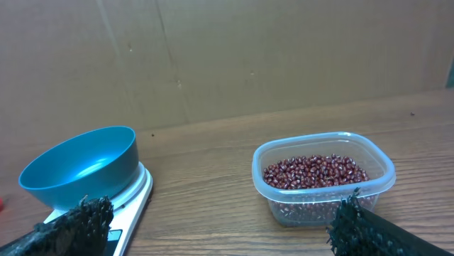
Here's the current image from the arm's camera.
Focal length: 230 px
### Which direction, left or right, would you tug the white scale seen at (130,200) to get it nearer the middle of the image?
Right.

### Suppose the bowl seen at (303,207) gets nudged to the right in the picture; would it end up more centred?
No.

